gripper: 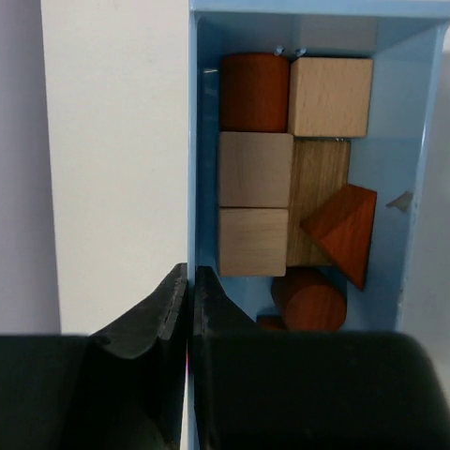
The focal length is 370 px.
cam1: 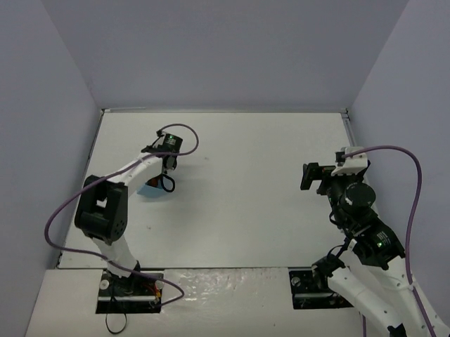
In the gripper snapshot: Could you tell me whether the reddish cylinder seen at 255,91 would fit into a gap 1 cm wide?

no

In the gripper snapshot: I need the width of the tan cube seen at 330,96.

~3.2 cm

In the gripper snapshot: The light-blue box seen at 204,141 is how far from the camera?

~16.3 cm

